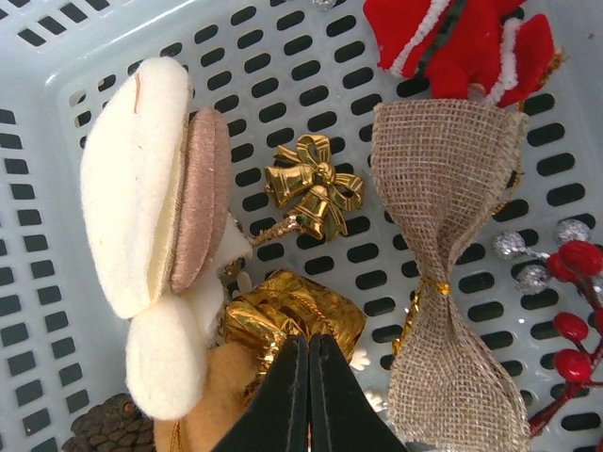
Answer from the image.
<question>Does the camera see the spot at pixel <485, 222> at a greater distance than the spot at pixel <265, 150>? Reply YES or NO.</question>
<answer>NO</answer>
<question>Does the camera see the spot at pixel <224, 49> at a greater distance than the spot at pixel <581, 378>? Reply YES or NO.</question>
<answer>YES</answer>
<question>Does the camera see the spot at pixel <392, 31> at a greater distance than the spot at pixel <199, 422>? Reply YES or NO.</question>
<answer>YES</answer>
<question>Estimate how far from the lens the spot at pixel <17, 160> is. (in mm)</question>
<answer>around 140 mm</answer>
